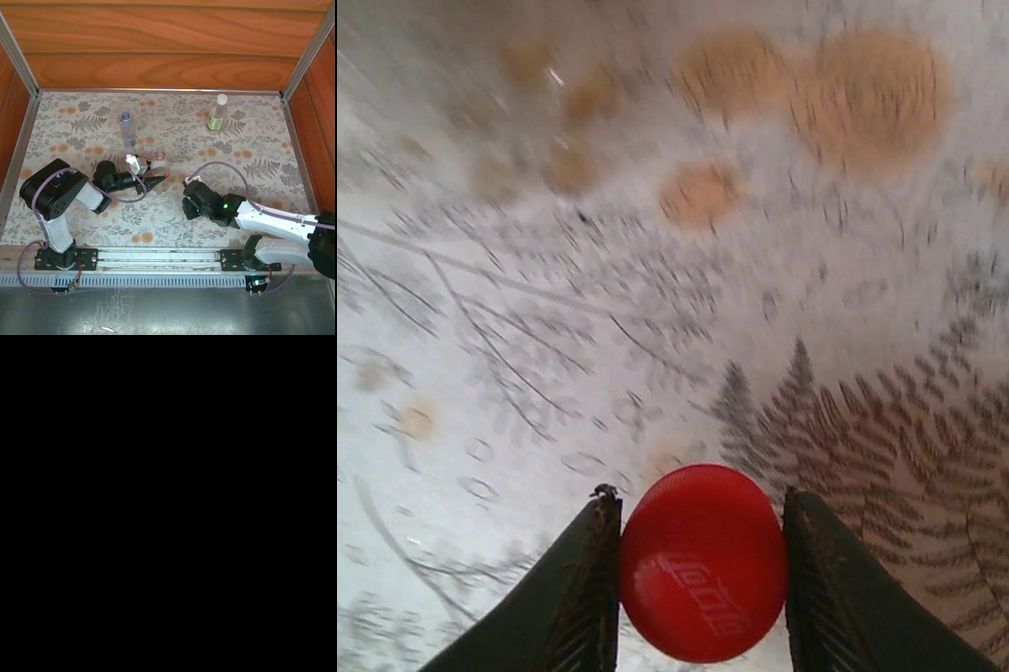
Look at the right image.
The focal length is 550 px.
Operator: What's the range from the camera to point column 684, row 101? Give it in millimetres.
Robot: 164 millimetres.
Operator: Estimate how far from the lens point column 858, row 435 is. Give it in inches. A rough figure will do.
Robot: 6 inches.
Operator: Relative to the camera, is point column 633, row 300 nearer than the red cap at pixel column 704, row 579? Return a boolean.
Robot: False
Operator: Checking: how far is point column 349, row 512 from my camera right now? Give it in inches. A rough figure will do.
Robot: 6 inches.
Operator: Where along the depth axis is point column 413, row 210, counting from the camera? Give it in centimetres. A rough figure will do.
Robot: 17 centimetres.
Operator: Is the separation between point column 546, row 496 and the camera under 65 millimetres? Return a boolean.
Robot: False
